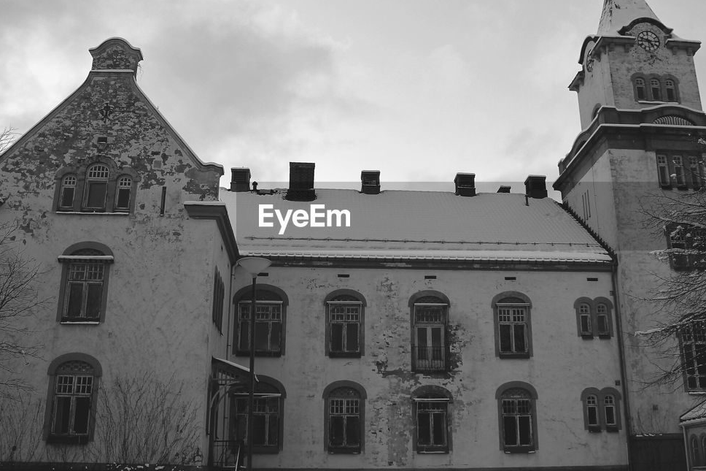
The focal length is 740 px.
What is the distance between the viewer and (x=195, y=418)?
23.9 meters

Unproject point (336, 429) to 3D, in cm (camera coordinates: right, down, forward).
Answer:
(-64, 763, 2942)

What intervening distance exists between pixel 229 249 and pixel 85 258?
19.6 ft

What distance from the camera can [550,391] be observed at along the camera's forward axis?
3017cm

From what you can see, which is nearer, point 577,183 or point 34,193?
point 34,193

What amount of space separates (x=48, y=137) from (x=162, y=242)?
5718mm

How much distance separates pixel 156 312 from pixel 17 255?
511 cm

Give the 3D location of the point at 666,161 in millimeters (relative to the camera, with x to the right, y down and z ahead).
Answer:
(14229, -3342, 33049)

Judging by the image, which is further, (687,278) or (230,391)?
(230,391)

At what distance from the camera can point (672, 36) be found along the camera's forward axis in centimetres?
3635

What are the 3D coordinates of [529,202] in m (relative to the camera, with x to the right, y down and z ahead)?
(9.09, -1.68, 37.64)

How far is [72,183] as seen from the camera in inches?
1034

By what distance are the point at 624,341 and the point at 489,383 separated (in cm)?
603

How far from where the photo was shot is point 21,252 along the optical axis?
83.1 ft

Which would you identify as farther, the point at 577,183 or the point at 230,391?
the point at 577,183

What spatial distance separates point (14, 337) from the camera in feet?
80.7

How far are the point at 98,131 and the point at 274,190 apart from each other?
37.5 ft

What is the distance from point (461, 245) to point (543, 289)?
158 inches

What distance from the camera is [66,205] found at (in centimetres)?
2609

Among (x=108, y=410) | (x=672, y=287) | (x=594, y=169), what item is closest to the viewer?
(x=108, y=410)

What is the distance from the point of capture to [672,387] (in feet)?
97.8

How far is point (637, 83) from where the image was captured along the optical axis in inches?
1387

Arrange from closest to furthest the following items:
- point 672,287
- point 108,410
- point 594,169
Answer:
point 108,410
point 672,287
point 594,169
